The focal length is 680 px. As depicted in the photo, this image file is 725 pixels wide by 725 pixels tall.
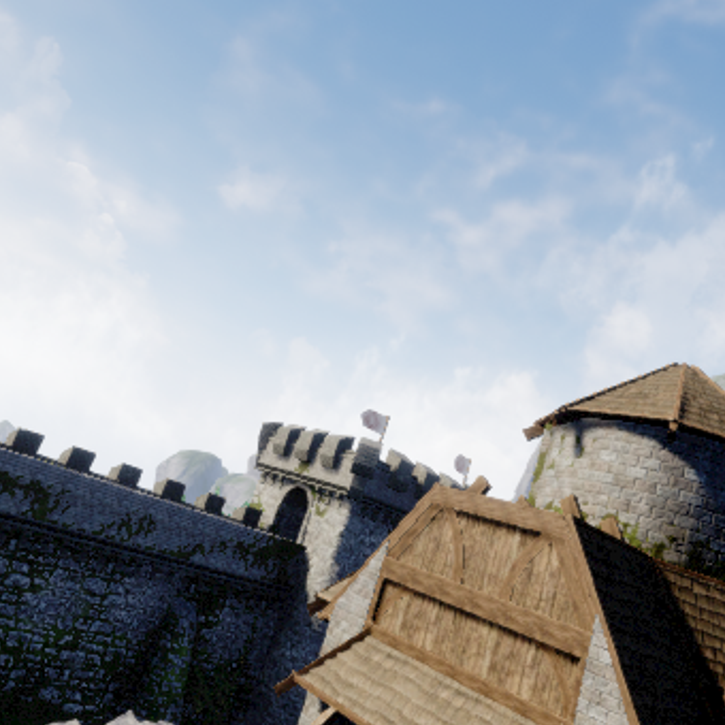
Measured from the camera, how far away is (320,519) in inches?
1658

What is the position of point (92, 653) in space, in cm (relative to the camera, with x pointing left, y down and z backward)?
(1322, 1415, -3403)

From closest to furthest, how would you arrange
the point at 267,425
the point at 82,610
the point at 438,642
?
the point at 438,642, the point at 82,610, the point at 267,425

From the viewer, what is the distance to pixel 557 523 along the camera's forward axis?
1182cm

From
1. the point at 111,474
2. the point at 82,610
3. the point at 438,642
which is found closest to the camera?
the point at 438,642

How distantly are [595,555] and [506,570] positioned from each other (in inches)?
59.5

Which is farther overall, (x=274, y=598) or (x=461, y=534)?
(x=274, y=598)

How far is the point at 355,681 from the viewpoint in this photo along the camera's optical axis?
12.9 m

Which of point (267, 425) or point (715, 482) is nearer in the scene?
point (715, 482)

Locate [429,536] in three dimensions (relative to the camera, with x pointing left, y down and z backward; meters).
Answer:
(-1.27, 3.36, -13.66)

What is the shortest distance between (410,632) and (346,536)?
2801cm

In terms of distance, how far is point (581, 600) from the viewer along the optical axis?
36.5 ft

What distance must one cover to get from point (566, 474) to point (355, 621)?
5.78m

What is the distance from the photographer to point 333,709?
12634 millimetres

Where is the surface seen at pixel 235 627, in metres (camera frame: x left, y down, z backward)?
(7.23, 14.87, -39.46)

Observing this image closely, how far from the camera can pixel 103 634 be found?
34326mm

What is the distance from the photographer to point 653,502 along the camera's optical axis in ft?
47.4

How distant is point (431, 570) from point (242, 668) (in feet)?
101

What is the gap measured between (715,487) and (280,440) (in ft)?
113

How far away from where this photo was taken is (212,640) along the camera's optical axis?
126 feet

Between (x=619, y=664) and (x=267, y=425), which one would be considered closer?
(x=619, y=664)

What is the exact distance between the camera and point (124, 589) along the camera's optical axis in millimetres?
34948

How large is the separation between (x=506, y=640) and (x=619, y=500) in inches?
180
